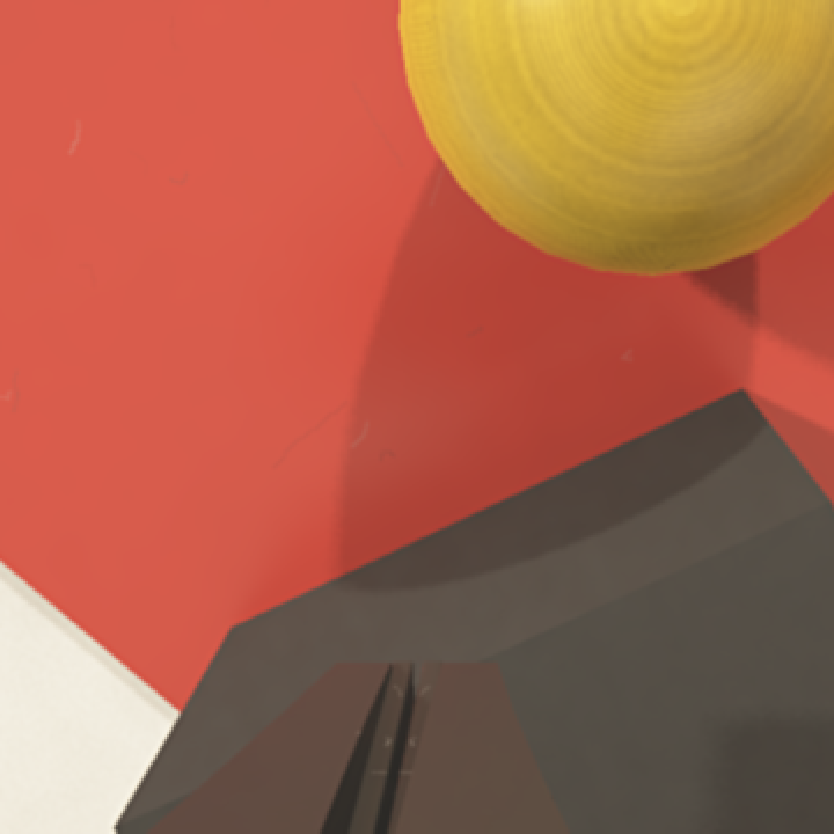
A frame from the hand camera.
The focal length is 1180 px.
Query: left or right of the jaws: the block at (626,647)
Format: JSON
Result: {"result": "right"}
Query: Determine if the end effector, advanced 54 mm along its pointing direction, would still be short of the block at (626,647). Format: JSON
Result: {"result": false}
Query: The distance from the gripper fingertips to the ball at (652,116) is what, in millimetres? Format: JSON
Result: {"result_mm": 61}
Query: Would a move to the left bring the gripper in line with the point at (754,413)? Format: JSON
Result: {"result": false}
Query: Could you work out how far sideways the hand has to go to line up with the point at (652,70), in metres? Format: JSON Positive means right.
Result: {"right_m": 0.021}
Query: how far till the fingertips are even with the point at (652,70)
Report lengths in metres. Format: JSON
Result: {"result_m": 0.022}
